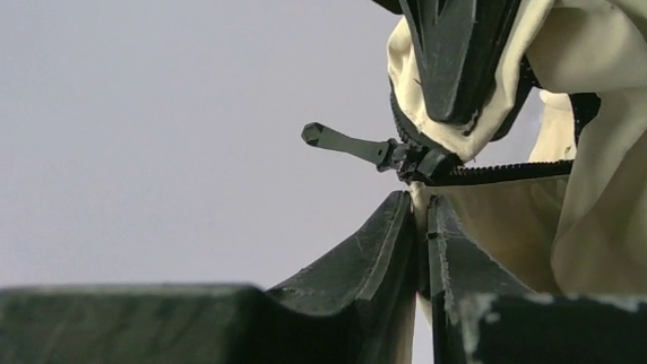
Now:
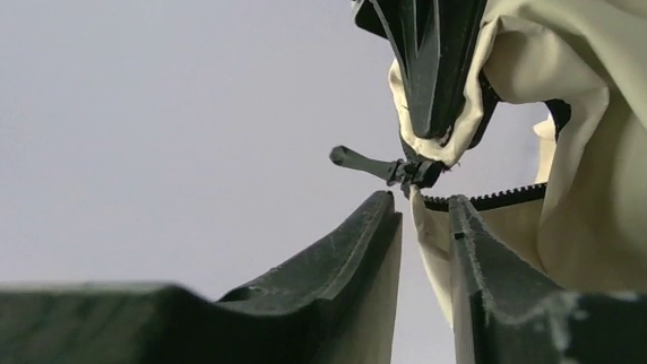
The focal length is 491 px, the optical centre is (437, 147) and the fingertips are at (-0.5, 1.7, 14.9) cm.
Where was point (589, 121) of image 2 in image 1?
[636, 123]
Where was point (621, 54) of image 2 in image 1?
out of view
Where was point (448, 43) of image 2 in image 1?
[486, 8]
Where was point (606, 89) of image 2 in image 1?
out of view
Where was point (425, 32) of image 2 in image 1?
out of view
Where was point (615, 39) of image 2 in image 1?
out of view
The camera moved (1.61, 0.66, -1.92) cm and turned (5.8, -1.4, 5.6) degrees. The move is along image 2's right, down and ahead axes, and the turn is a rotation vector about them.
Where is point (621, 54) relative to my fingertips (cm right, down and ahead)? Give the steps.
In image 1: out of view, so can't triangulate
Estimated depth ≈ 14.9 cm
Right of the camera = (x - centre x) · depth / focal length = (621 - 437) · 14.9 / 491 = 5.6 cm
Down from the camera = (y - centre y) · depth / focal length = (54 - 147) · 14.9 / 491 = -2.8 cm
Offset = (right, down, depth) - fingertips = (5.6, -2.8, 14.9) - (-0.5, 1.7, 14.9) = (6.1, -4.5, 0.0) cm
Between the fingers? no
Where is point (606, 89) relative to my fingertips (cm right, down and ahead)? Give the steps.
In image 1: out of view, so can't triangulate
Estimated depth ≈ 15.8 cm
Right of the camera = (x - centre x) · depth / focal length = (606 - 437) · 15.8 / 491 = 5.4 cm
Down from the camera = (y - centre y) · depth / focal length = (89 - 147) · 15.8 / 491 = -1.9 cm
Offset = (right, down, depth) - fingertips = (5.4, -1.9, 15.8) - (-0.5, 1.7, 14.9) = (5.9, -3.6, 0.9) cm
Between the fingers? no
